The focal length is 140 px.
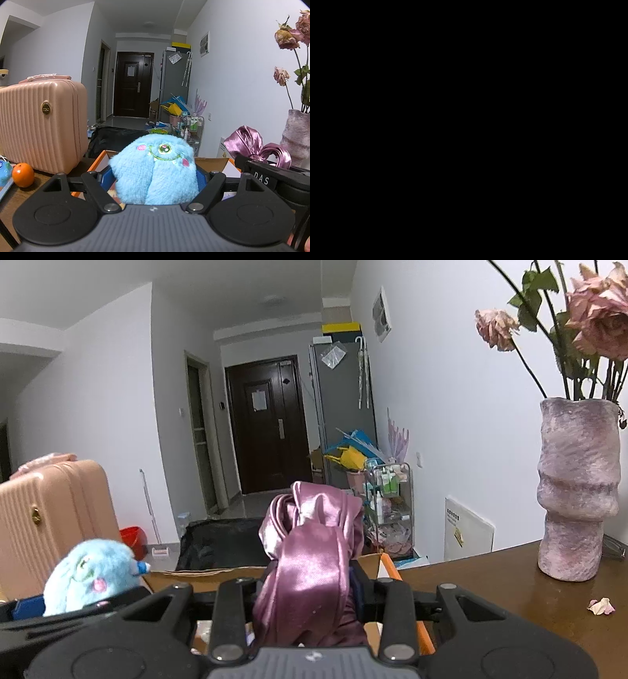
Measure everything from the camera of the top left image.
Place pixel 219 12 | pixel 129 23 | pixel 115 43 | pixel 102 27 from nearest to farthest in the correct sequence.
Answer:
pixel 219 12
pixel 102 27
pixel 129 23
pixel 115 43

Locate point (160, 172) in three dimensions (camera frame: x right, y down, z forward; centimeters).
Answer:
(0.6, 3.6, 11.6)

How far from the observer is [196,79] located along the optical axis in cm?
225.8

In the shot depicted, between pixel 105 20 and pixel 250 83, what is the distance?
3.395m

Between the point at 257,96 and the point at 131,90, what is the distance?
4035 millimetres

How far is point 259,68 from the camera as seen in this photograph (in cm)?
75.1

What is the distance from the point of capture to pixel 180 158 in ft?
0.418

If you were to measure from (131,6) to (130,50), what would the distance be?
1926 mm

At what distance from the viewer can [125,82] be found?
14.334 ft

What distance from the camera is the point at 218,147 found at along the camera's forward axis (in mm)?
1400

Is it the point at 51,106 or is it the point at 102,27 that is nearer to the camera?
the point at 51,106

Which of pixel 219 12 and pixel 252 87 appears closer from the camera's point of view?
pixel 252 87

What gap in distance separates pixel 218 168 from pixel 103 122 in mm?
3728

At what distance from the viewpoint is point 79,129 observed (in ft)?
1.084

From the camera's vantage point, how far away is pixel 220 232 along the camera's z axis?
4.0cm

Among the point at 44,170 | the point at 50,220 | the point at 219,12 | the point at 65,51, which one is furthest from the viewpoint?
the point at 65,51

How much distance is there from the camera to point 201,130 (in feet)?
6.149

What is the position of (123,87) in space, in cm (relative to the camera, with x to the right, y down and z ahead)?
(-97.3, -131.7, 440.6)

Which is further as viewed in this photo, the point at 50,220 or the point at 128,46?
the point at 128,46

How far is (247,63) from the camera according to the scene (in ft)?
2.933

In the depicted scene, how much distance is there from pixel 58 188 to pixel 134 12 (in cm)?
357.6

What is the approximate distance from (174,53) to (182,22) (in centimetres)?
90.8

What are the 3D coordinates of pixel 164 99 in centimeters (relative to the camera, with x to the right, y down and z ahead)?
(18.9, -58.8, 277.5)
